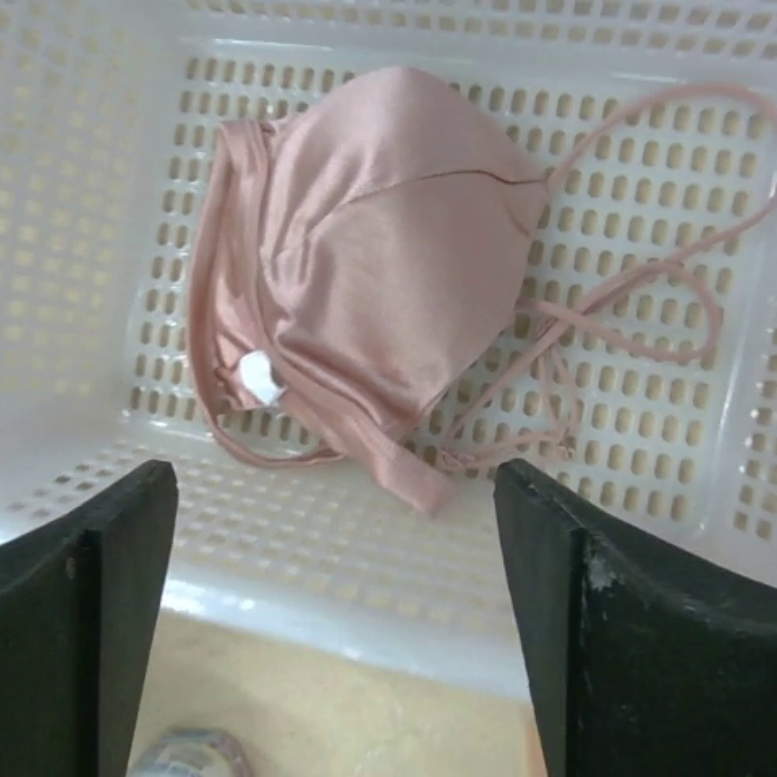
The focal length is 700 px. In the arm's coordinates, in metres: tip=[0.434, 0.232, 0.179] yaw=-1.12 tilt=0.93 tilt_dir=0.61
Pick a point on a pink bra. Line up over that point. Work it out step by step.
Pink bra: pixel (377, 198)
Where the gripper would land: (401, 445)
Offset right in the picture ≈ -0.006 m
Offset up in the picture ≈ 0.088 m
Picture right, in the arm's axes = (cos(yaw), sin(yaw)) = (cos(-1.12), sin(-1.12)) = (0.436, -0.900)
Picture up, in the arm's axes = (-sin(yaw), cos(yaw)) = (0.900, 0.436)
Move = offset right × picture right + offset up × picture up = -0.006 × (0.436, -0.900) + 0.088 × (0.900, 0.436) = (0.077, 0.044) m
Goal = tip + move = (0.434, 0.232) + (0.077, 0.044) = (0.511, 0.276) m
Length of the move = √(0.077² + 0.044²) = 0.089 m
Lined up before the move (within 0.02 m)? 0.089 ≥ 0.02, so no
